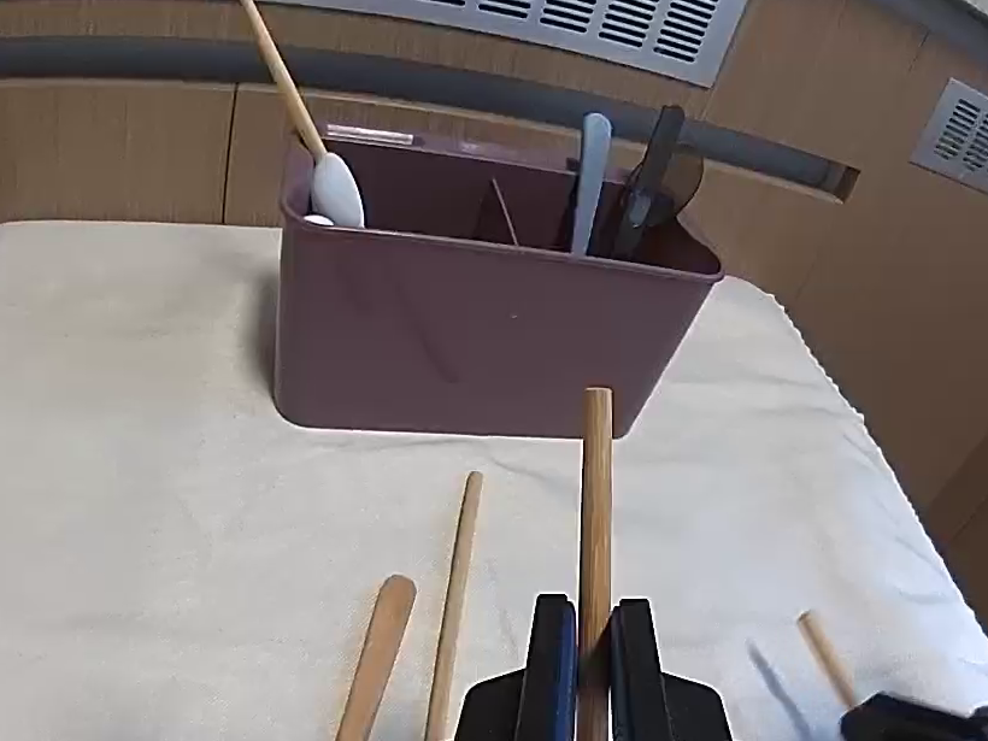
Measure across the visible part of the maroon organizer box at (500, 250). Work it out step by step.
Real span ~ 13.1 cm
Edge pixels: (493, 434), (504, 151)
Apparent span = sqrt((504 - 493)**2 + (434 - 151)**2) = 283 px
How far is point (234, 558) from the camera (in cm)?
25.2
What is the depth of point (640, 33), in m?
0.406
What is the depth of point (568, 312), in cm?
30.3
